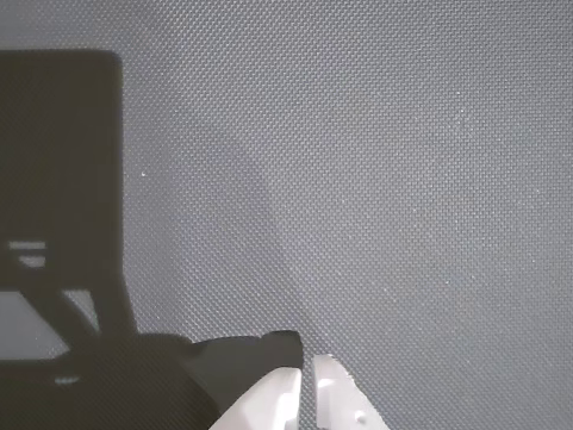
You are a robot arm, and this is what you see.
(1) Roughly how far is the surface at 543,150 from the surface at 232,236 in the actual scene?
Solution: 6.4 centimetres
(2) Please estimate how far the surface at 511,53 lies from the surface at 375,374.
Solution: 7.0 centimetres
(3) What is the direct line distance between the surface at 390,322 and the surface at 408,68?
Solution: 5.0 centimetres
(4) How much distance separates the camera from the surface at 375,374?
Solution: 12.6 centimetres
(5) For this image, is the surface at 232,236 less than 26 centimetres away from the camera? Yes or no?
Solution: yes
